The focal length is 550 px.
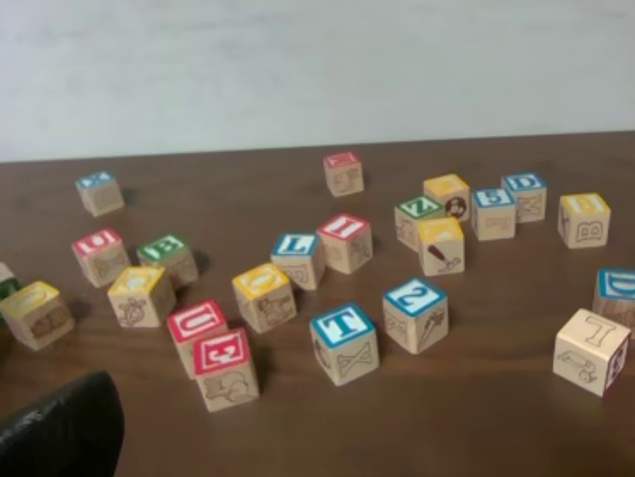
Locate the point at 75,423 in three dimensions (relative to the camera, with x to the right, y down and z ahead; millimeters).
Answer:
(-34, 27, 86)

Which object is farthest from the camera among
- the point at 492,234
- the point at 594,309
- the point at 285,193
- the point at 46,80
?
the point at 46,80

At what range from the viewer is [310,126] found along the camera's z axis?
625mm

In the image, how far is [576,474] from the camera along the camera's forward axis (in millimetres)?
253

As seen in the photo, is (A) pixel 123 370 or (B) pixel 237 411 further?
(A) pixel 123 370

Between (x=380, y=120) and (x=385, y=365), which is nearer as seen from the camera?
(x=385, y=365)

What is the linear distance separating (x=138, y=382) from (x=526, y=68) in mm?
462

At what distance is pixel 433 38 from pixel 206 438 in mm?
430

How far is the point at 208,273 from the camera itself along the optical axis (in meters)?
0.450

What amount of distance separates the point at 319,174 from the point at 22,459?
50.7cm

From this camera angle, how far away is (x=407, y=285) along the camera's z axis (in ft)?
1.141

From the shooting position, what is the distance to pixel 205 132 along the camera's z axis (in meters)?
0.651

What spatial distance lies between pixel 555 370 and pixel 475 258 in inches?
4.93

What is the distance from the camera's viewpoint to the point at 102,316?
0.423 metres

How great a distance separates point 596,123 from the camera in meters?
0.567

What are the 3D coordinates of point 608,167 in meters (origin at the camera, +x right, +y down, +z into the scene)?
(0.282, -0.068, 0.499)

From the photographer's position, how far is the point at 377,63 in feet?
1.881

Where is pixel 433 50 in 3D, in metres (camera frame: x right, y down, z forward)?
(0.121, -0.195, 0.555)

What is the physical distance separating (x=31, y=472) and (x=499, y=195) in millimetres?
395

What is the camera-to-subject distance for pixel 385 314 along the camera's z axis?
13.61 inches

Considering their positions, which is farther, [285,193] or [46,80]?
[46,80]

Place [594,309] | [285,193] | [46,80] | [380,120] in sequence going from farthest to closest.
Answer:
[46,80]
[380,120]
[285,193]
[594,309]

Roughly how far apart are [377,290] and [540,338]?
11.8 centimetres
